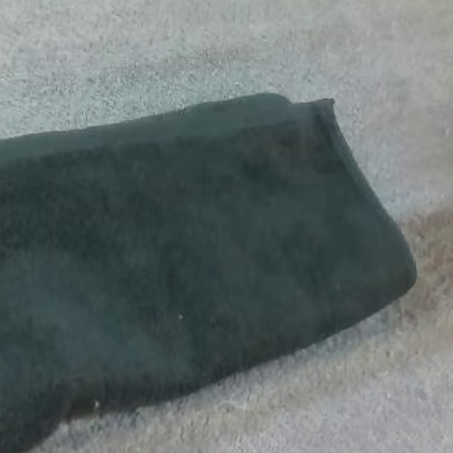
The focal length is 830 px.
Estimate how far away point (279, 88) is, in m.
0.477
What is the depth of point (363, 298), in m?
0.434
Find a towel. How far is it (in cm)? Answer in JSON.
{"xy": [3, 289], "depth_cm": 34.7}
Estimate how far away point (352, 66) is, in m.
0.511
